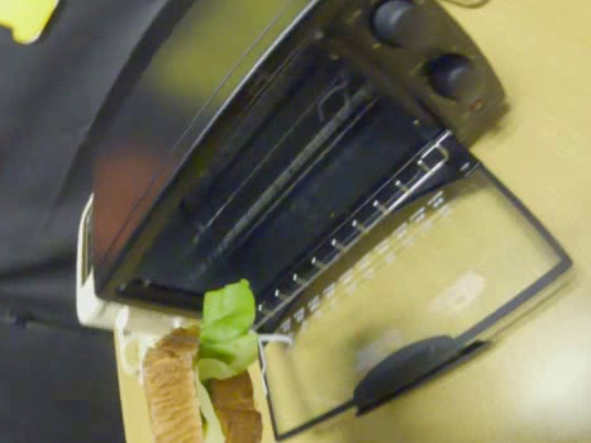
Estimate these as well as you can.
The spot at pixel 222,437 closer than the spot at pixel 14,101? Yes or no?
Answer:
Yes
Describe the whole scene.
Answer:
A dark toaster oven sits with its glass door hanging open on a pale yellowish surface, showing an empty wire rack. Bread with green leafy filling is near the bottom left of the view. Dark material fills the left side, with a bit of something yellow in the upper corner.
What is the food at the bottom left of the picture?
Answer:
A sandwich with green leafy filling
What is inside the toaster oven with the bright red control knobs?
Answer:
The knobs are black, not red.
